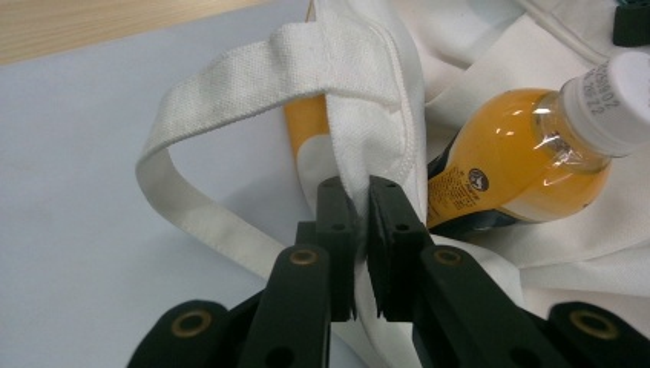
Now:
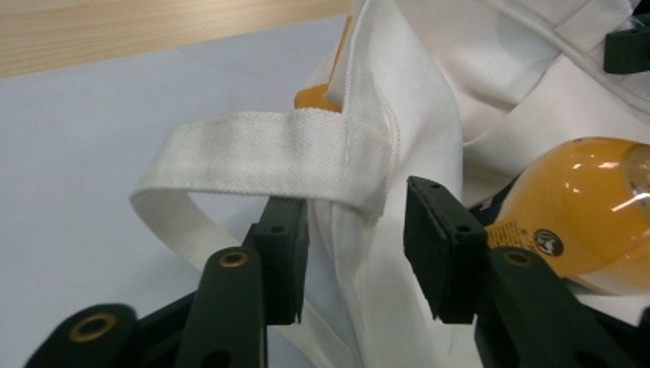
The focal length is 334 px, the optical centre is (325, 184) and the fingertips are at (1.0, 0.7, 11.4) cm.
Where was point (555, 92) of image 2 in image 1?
[510, 49]
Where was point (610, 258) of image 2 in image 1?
[523, 187]
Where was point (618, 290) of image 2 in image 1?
[536, 217]
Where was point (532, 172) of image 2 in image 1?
[469, 123]
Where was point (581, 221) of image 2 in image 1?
[501, 159]
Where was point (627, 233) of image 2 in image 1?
[535, 166]
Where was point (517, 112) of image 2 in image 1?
[472, 71]
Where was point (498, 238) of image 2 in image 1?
[447, 182]
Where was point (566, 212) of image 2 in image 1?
[490, 153]
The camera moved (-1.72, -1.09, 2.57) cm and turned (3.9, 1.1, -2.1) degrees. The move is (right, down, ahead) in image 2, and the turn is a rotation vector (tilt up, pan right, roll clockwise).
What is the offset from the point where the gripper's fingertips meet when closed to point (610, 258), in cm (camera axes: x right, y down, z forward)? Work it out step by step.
Same point in image 1: (523, 187)
Lens distortion: small
Without the rotation = (523, 187) rotated by (-3.9, -1.1, 2.1) degrees = (514, 217)
Parallax in x = 514 - 610 = -96 px
Pixels from centre = 514 - 325 = 189 px
Depth = (focal length * move right - pixels from centre * move ahead) / parallax = (334 * (-1.72) - 189 * 2.57) / (-96) = (-574.48 - 485.73) / (-96) = -1060.21 / (-96) = 11.0 cm
Right of the camera = (x - centre x) * depth / focal length = (610 - 325) * 11.0 / 334 = 9.4 cm
Down from the camera = (y - centre y) * depth / focal length = (258 - 184) * 11.0 / 334 = 2.4 cm
From the fingertips = (right, down, depth) - fingertips = (9.4, 2.4, 11.0) - (1.0, 0.7, 11.4) = (8.4, 1.7, -0.4) cm
Between the fingers? no
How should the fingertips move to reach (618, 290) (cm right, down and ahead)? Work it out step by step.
Same point in image 1: (536, 217)
Lens distortion: small
Without the rotation = (536, 217) rotated by (-3.9, -1.1, 2.1) degrees = (527, 247)
Parallax in x = 527 - 618 = -91 px
Pixels from centre = 527 - 325 = 202 px
Depth = (focal length * move right - pixels from centre * move ahead) / parallax = (334 * (-1.72) - 202 * 2.57) / (-91) = (-574.48 - 519.14) / (-91) = -1093.62 / (-91) = 12.0 cm
Right of the camera ≈ 10.7 cm
Down from the camera ≈ 3.9 cm
From the fingertips = (right, down, depth) - fingertips = (10.7, 3.9, 12.0) - (1.0, 0.7, 11.4) = (9.7, 3.2, 0.6) cm
Between the fingers? no
